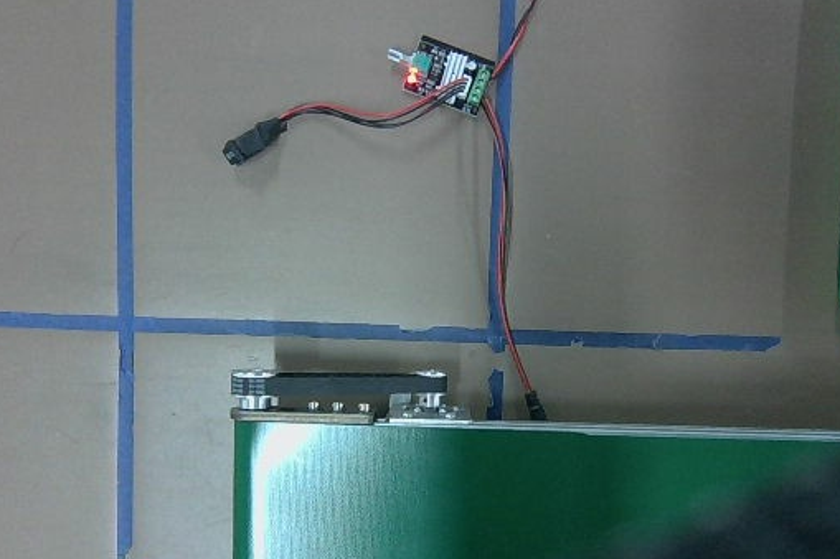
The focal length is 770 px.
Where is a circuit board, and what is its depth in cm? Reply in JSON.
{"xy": [436, 61], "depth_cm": 47.7}
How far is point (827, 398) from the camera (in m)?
0.504
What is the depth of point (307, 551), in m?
0.435
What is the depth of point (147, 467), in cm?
50.3
